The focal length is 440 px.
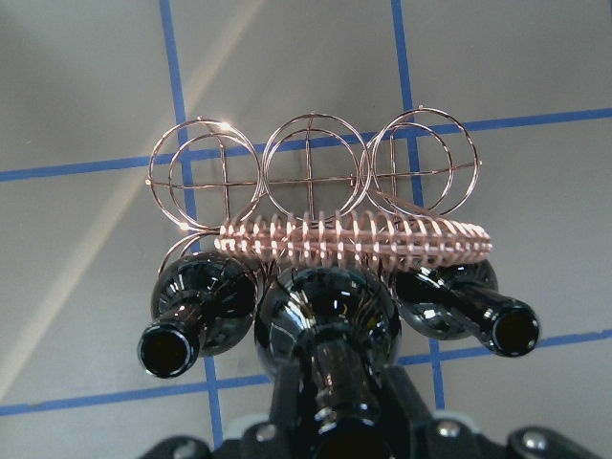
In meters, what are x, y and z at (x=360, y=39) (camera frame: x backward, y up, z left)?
(-0.460, 0.195, -0.051)

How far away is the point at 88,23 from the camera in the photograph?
1.466ft

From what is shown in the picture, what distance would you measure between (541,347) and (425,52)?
34.0 cm

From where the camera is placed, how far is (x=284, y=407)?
0.404 ft

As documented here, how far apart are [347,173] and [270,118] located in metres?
0.10

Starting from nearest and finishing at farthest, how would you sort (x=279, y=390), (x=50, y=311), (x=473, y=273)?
1. (x=279, y=390)
2. (x=473, y=273)
3. (x=50, y=311)

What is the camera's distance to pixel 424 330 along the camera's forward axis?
31.3 centimetres

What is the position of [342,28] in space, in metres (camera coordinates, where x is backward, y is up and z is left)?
(-0.459, 0.206, -0.032)

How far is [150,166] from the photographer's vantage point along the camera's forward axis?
0.44 meters

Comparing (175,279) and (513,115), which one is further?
(513,115)

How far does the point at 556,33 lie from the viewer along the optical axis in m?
0.47

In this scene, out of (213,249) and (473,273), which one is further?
(213,249)

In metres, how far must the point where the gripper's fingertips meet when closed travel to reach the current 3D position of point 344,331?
0.02

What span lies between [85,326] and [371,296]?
0.37 metres

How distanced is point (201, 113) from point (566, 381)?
484mm

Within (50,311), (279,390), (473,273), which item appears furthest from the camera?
(50,311)

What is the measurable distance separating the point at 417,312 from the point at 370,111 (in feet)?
0.78

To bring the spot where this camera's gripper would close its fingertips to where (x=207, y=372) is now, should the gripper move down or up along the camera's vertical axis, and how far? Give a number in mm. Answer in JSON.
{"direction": "down", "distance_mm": 92}

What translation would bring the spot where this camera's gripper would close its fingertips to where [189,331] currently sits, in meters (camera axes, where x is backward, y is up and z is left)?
(-0.054, 0.009, 0.070)

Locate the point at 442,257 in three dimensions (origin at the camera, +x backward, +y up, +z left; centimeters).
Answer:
(-15.1, -1.1, -4.5)

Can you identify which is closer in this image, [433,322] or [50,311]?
[433,322]

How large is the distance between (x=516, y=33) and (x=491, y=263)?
0.24 metres

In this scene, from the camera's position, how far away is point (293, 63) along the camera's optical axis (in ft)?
1.50

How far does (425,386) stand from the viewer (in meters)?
0.47

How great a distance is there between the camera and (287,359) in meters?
0.19

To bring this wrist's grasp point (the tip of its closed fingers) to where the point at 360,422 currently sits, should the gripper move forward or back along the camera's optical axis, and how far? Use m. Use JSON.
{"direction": "back", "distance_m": 0.044}

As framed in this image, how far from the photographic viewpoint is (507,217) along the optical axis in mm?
471
